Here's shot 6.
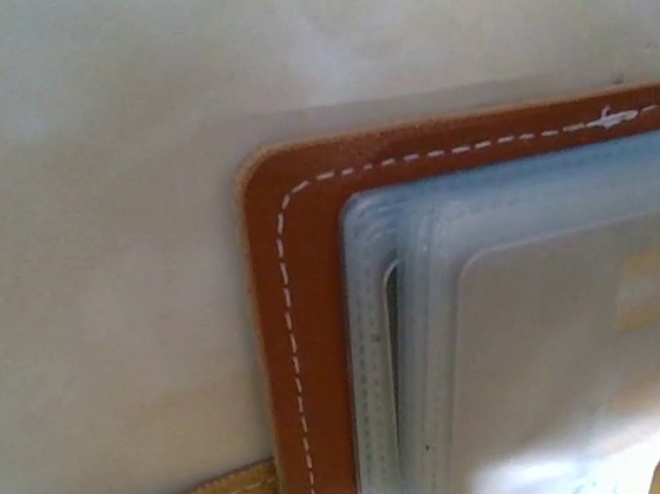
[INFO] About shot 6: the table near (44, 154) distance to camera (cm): 6
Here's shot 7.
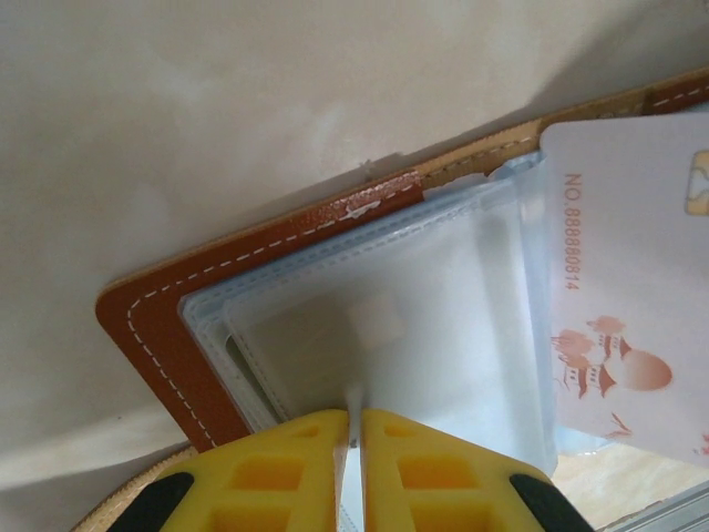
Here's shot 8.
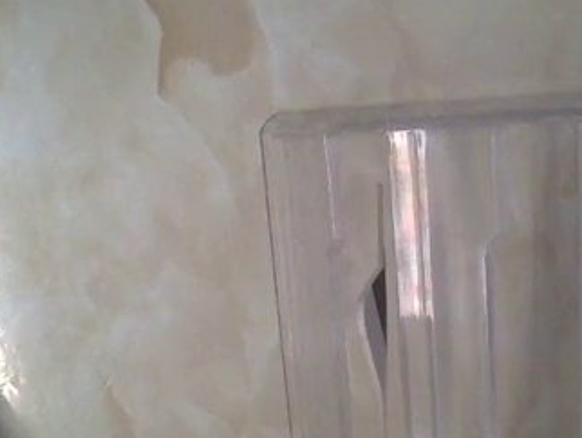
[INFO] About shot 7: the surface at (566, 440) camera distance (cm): 11
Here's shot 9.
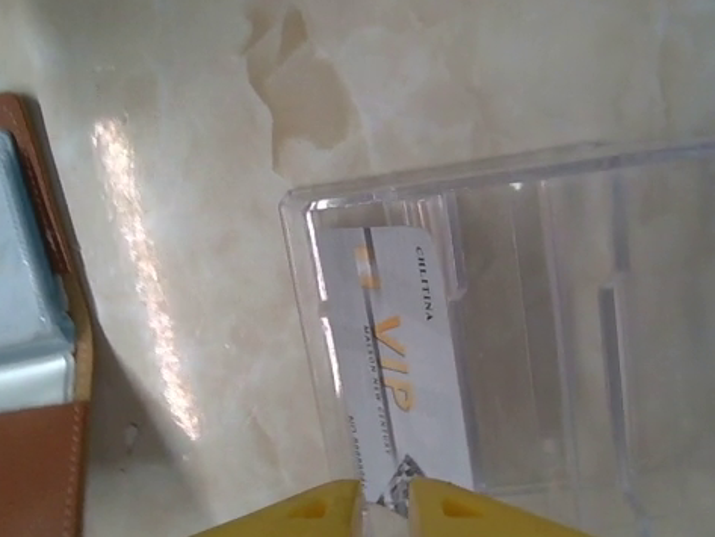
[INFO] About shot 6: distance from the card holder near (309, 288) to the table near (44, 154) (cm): 3
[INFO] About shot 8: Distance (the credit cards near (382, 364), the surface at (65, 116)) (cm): 11
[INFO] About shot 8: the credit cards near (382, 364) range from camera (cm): 20
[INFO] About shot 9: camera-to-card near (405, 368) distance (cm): 15
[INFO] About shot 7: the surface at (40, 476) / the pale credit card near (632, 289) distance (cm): 12
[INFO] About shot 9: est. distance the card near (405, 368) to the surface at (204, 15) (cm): 12
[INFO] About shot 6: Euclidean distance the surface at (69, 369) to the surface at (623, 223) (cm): 6
